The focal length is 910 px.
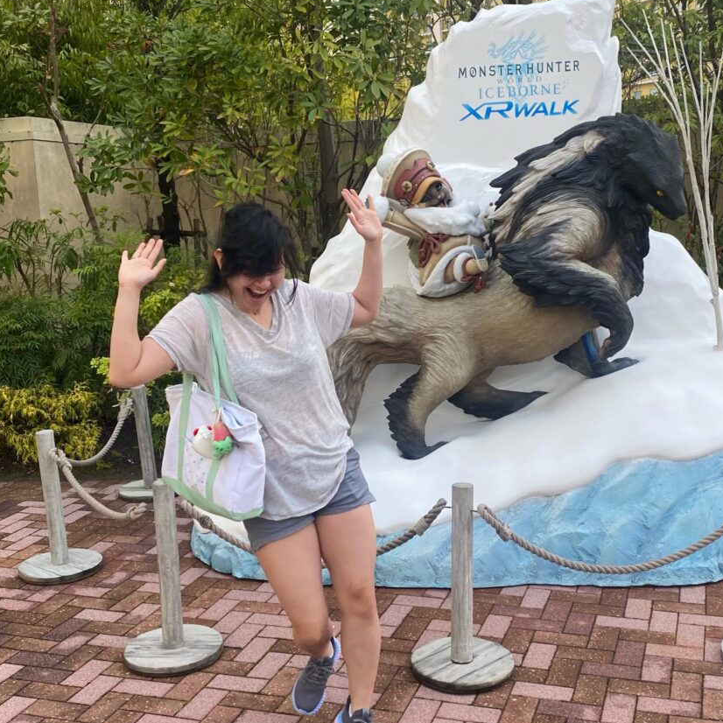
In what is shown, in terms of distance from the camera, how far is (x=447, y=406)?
183 inches

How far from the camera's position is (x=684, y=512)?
13.0 feet

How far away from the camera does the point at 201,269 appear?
6.67 meters

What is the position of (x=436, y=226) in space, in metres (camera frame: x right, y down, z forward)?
(0.35, -0.64, 4.31)

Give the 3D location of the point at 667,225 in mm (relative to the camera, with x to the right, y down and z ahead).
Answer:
(2418, -1075, 7150)

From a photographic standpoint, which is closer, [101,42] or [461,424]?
[461,424]

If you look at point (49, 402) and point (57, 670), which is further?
point (49, 402)

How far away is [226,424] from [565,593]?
217 cm

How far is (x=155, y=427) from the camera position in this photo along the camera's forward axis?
6.68 metres

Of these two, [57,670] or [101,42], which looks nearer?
[57,670]

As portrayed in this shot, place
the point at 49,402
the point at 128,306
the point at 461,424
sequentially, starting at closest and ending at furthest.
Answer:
the point at 128,306 → the point at 461,424 → the point at 49,402

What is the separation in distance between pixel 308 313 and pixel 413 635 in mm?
1644

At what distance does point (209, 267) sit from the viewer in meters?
2.50

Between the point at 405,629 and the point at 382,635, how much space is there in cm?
10

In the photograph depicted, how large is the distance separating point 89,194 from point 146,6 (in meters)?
1.66

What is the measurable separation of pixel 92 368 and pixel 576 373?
12.4 ft

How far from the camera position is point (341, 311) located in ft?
8.66

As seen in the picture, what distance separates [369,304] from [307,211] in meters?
5.05

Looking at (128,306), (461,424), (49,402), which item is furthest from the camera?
(49,402)

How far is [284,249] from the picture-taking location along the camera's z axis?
241 centimetres

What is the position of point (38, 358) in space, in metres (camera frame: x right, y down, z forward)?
(-2.36, -0.02, 6.73)

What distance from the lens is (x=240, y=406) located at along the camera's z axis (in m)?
2.40

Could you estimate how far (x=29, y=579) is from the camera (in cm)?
436
